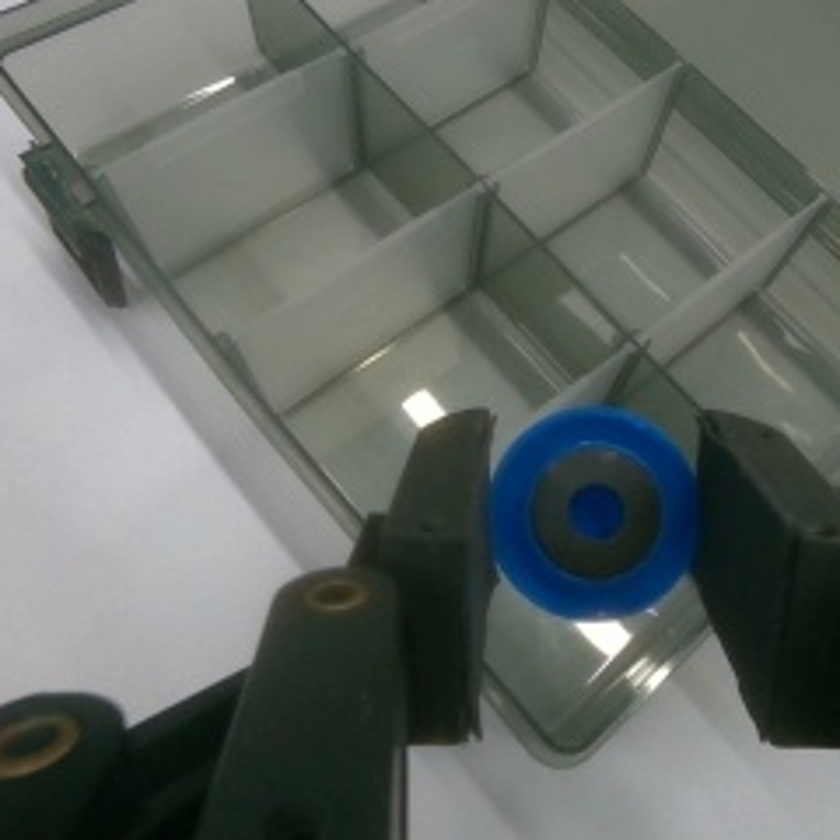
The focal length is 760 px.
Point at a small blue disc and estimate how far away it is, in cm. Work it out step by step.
Position in the image: (582, 435)
Edge pixels: (593, 407), (593, 617)
Apparent size = 617 − 407 = 210 px
Actual size ≈ 2.4 cm
Depth = focal length × actual size / apparent size = 760 × 2.4 / 210 = 8.7 cm
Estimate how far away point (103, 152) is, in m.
0.20
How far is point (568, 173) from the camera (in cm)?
18.3
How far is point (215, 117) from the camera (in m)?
0.16
